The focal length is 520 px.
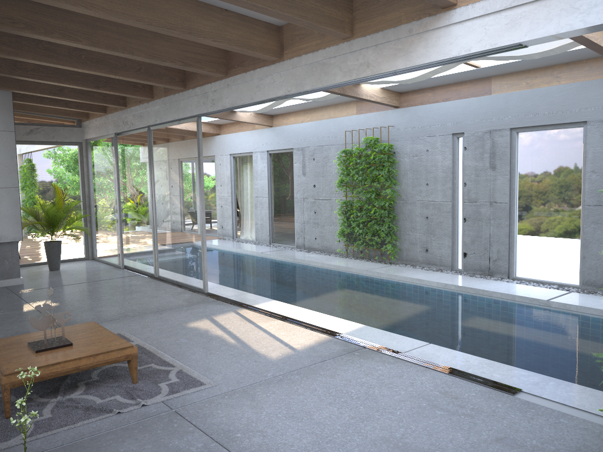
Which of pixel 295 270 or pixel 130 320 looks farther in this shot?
pixel 295 270

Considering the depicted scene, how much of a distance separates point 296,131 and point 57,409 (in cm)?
951

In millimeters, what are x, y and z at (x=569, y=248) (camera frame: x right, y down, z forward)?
(4081, 345, 7945)

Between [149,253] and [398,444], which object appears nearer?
[398,444]

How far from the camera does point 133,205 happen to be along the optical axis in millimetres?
10181

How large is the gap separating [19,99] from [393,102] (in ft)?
22.8

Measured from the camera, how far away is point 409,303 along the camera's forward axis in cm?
747

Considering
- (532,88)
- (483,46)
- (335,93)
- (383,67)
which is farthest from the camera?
(335,93)

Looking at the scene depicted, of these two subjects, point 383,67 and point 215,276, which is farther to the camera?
point 215,276

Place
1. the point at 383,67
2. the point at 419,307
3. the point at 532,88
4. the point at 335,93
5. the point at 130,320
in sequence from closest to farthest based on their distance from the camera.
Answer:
the point at 383,67, the point at 130,320, the point at 419,307, the point at 532,88, the point at 335,93

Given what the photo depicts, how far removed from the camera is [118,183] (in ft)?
34.5

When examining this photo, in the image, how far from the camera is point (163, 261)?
930 centimetres

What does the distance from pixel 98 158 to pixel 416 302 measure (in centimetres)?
759

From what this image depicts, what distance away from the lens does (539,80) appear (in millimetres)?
8135

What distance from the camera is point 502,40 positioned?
3974mm

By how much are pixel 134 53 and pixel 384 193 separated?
583 centimetres

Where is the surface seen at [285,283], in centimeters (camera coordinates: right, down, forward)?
(-27, 100, 913)

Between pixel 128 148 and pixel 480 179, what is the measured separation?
6570 millimetres

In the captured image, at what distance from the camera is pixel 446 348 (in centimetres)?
533

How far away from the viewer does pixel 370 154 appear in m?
10.6

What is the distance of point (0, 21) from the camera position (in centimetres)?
525

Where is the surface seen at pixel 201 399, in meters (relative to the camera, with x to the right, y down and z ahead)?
(-0.81, 1.41, 4.23)

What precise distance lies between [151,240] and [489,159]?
242 inches
